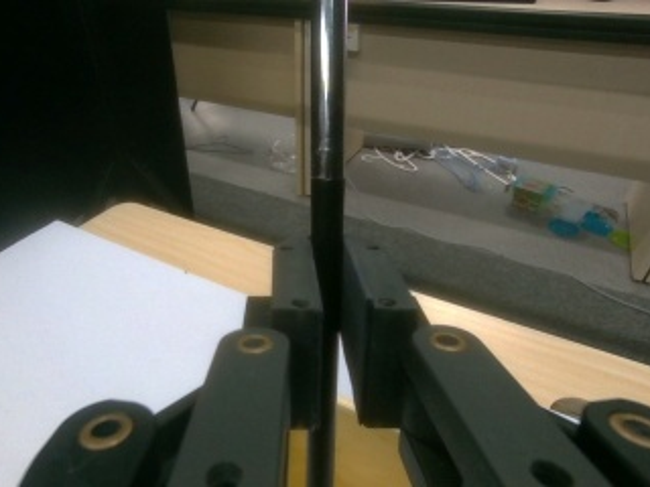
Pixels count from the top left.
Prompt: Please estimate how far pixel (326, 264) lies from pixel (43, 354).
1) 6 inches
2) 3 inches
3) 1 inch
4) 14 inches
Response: 4

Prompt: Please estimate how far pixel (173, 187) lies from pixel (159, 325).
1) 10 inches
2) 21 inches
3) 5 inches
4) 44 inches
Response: 4

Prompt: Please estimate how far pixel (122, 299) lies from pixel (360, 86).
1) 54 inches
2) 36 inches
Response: 1

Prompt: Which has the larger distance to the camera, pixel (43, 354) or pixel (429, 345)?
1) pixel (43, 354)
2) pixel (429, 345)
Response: 1

